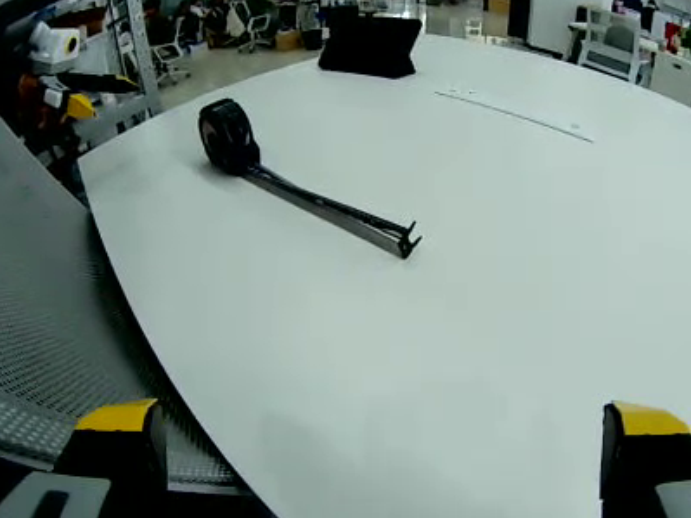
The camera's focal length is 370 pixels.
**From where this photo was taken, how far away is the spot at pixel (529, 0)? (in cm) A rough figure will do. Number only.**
409

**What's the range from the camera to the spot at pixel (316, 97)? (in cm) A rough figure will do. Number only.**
62

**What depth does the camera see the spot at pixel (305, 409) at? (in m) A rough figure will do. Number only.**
0.21

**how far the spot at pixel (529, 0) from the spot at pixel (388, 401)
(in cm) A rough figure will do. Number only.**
623

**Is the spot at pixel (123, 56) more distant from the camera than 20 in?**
yes

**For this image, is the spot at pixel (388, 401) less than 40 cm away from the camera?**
yes

